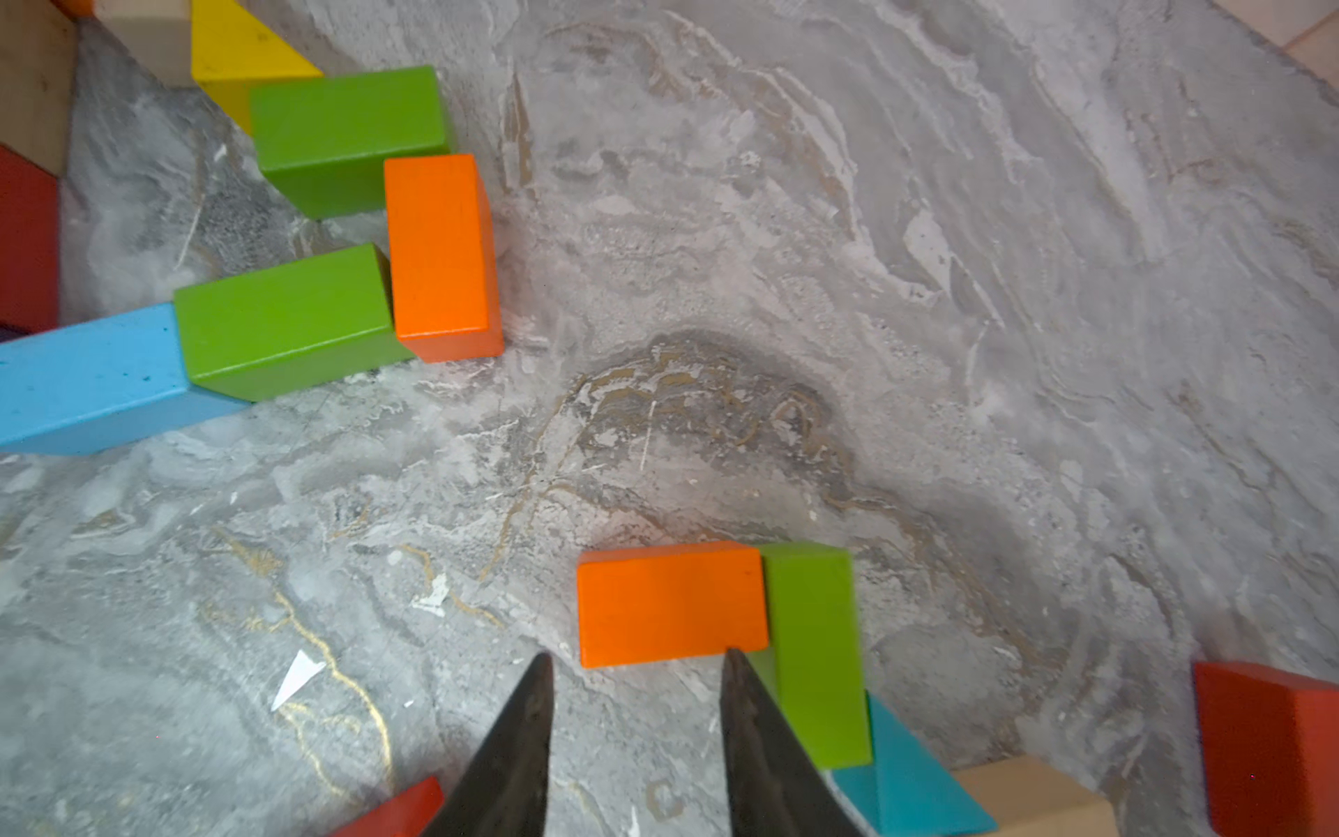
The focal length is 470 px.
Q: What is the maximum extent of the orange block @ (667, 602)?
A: 0.060 metres.
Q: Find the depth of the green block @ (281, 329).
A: 0.146 metres.
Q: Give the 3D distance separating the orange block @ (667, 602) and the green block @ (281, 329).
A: 0.145 metres.
